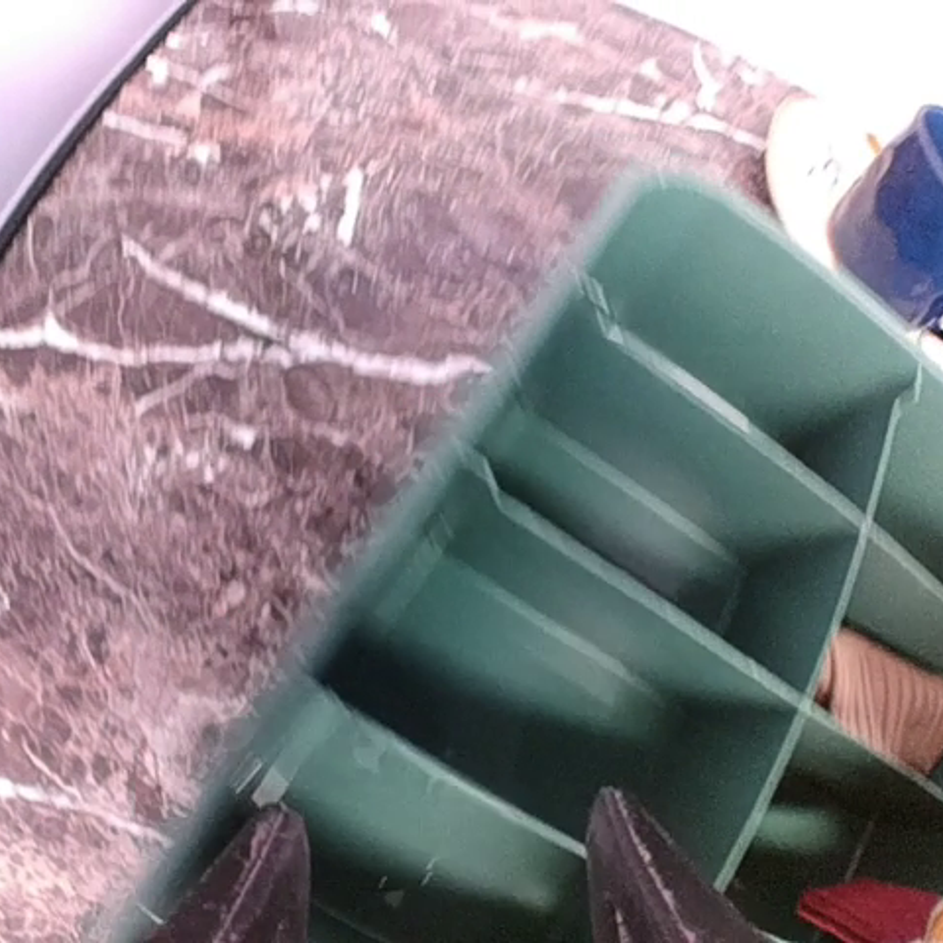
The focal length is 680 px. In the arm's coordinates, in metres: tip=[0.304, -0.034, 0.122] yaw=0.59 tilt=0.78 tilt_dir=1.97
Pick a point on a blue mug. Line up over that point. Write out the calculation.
Blue mug: pixel (906, 234)
Where the gripper would land: (378, 767)
Offset right in the picture ≈ 0.223 m
Offset up in the picture ≈ 0.194 m
Picture right, in the arm's axes = (cos(yaw), sin(yaw)) = (cos(0.59), sin(0.59)) = (0.831, 0.556)
Picture up, in the arm's axes = (-sin(yaw), cos(yaw)) = (-0.556, 0.831)
Move = offset right × picture right + offset up × picture up = 0.223 × (0.831, 0.556) + 0.194 × (-0.556, 0.831) = (0.077, 0.285) m
Goal = tip + move = (0.304, -0.034) + (0.077, 0.285) = (0.381, 0.251) m
Distance to move = √(0.077² + 0.285²) = 0.295 m
Lined up before moving (within 0.02 m)? 0.295 ≥ 0.02, so no
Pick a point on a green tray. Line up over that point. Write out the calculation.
Green tray: pixel (714, 462)
Where the gripper would land: (378, 767)
Offset right in the picture ≈ 0.098 m
Offset up in the picture ≈ 0.086 m
Picture right, in the arm's axes = (cos(yaw), sin(yaw)) = (cos(0.59), sin(0.59)) = (0.831, 0.556)
Picture up, in the arm's axes = (-sin(yaw), cos(yaw)) = (-0.556, 0.831)
Move = offset right × picture right + offset up × picture up = 0.098 × (0.831, 0.556) + 0.086 × (-0.556, 0.831) = (0.034, 0.126) m
Goal = tip + move = (0.304, -0.034) + (0.034, 0.126) = (0.338, 0.092) m
Distance to move = √(0.034² + 0.126²) = 0.131 m
Lined up before moving (within 0.02 m)? 0.131 ≥ 0.02, so no
